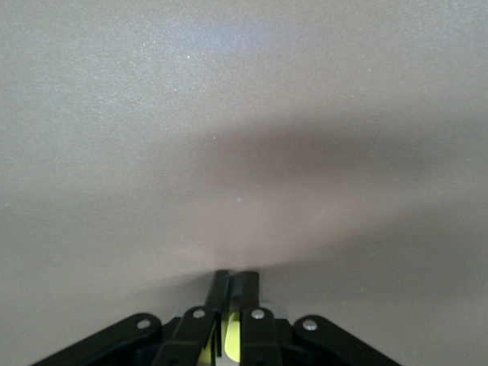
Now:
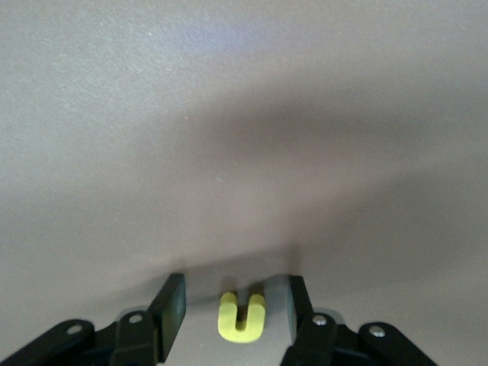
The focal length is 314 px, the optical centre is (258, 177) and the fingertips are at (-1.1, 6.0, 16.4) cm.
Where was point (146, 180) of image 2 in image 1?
[169, 194]
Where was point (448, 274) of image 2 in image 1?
[458, 308]
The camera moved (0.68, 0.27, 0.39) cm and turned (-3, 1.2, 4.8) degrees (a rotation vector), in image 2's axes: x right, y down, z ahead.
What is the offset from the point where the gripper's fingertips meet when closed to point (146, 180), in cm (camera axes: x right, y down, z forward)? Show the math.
Same point in image 1: (169, 194)
Lens distortion: small
With the camera's turn undone = (169, 194) rotated by (3, -1.2, -4.8) degrees = (163, 185)
Shift in x = 163 - 146 = 17 px
Pixels from centre = 163 - 258 = -95 px
Depth = (focal length * move right - pixels from centre * move ahead) / shift = (314 * 0.68 - (-95) * 0.39) / 17 = (213.52 - (-37.05)) / 17 = 250.57 / 17 = 14.7 cm
Right of the camera = (x - centre x) * depth / focal length = (146 - 258) * 14.7 / 314 = -5.2 cm
Down from the camera = (y - centre y) * depth / focal length = (180 - 177) * 14.7 / 314 = 0.1 cm
From the fingertips = (right, down, depth) - fingertips = (-5.2, 0.1, 14.7) - (-1.1, 6.0, 16.4) = (-4.1, -5.9, -1.7) cm
Would closing now pinch that exact spot? no
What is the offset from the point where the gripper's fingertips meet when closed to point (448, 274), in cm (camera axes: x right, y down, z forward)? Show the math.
Same point in image 1: (458, 308)
Lens distortion: small
With the camera's turn undone = (458, 308) rotated by (3, -1.2, -4.8) degrees = (454, 271)
Shift in x = 454 - 448 = 6 px, too small to triangulate
Depth: about 16.1 cm
Right of the camera: about 9.9 cm
Down from the camera: about 5.0 cm
From the fingertips = (right, down, depth) - fingertips = (9.9, 5.0, 16.1) - (-1.1, 6.0, 16.4) = (11.0, -1.0, -0.3) cm
Would closing now pinch that exact spot? no
